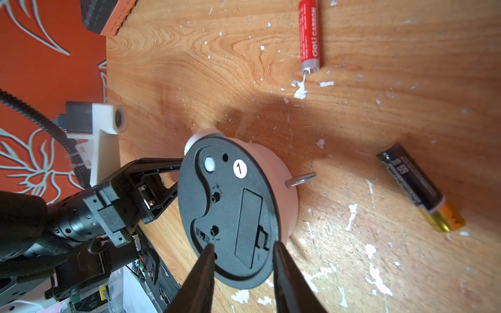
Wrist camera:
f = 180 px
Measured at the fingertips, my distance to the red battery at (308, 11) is 15.7 cm.
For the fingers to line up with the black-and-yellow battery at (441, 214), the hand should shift 10.4 cm right.
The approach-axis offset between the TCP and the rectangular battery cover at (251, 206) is 3.5 cm.
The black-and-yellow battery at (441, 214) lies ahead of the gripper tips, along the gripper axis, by 0.8 cm.
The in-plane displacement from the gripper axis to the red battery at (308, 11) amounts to 4.5 cm right and 11.7 cm up.
